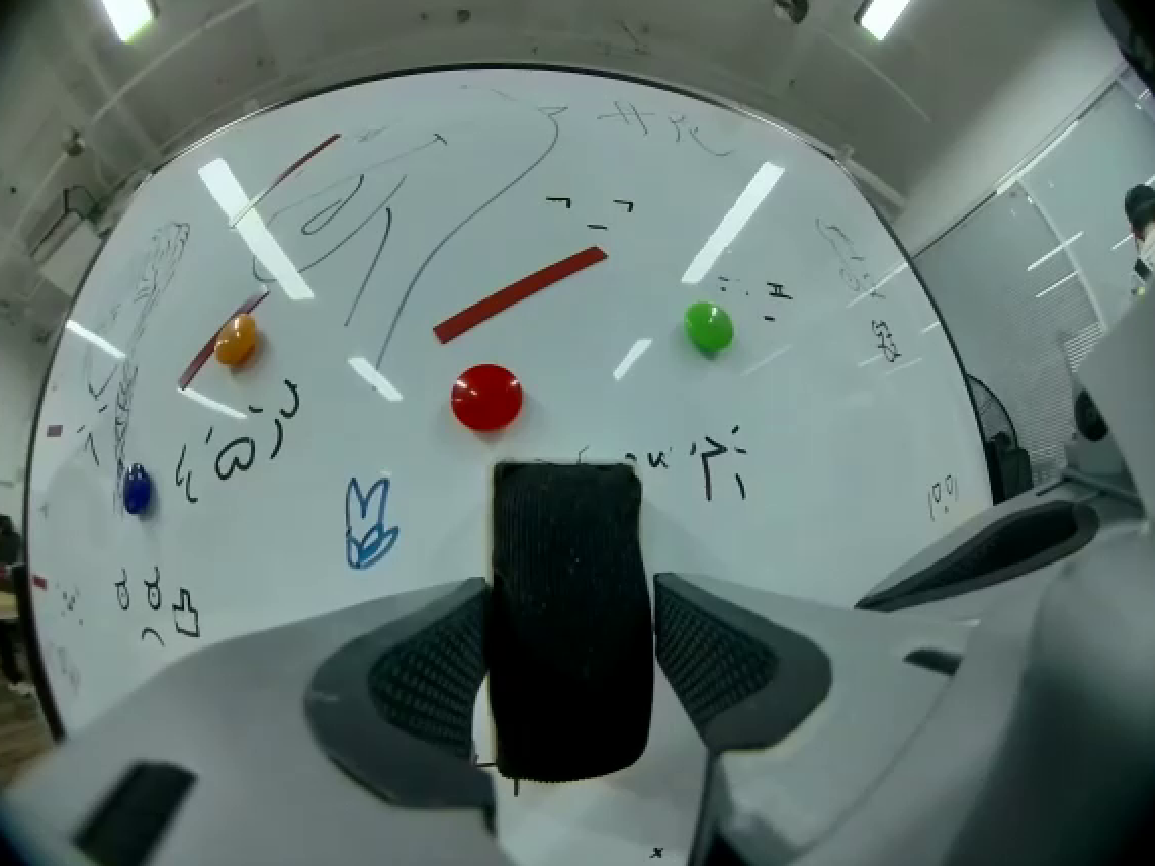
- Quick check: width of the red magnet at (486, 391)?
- Approximately 0.029 m.
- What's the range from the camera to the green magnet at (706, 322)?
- Approximately 0.150 m.
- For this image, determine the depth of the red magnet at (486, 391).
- Approximately 0.123 m.
